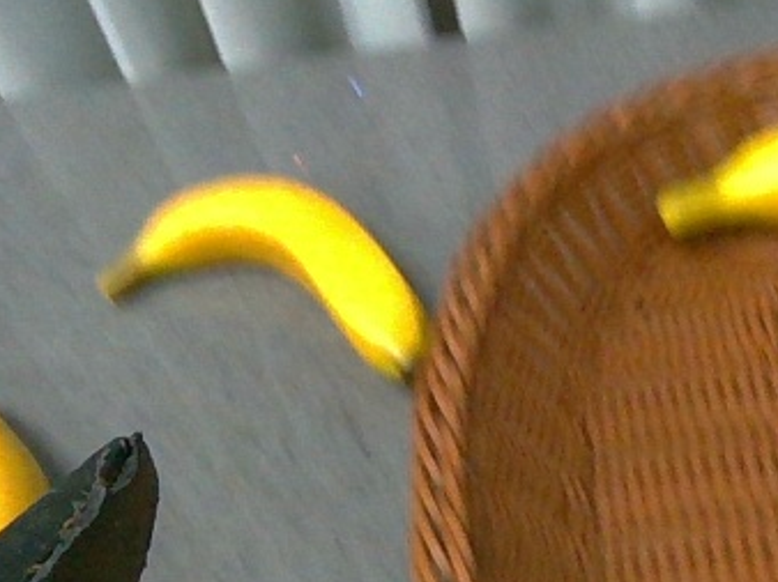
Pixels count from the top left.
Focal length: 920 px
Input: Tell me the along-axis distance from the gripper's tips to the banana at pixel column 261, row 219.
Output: I'd say 28.8 centimeters.
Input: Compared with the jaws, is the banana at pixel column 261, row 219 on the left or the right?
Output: Pretty sure it's left.
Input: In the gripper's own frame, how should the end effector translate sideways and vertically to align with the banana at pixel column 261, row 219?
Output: Move 8.1 centimeters to the left and 12.6 centimeters down.
